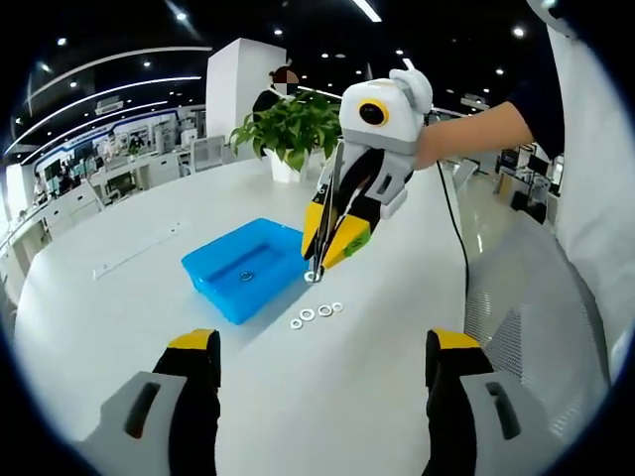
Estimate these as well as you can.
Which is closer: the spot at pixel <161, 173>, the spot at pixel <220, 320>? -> The spot at pixel <220, 320>
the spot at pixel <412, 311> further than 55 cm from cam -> No
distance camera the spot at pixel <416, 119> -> 15.3 cm
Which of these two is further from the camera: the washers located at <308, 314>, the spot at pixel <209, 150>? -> The spot at pixel <209, 150>
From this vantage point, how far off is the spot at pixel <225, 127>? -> 273.2 cm
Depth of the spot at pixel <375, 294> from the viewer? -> 28.8 cm
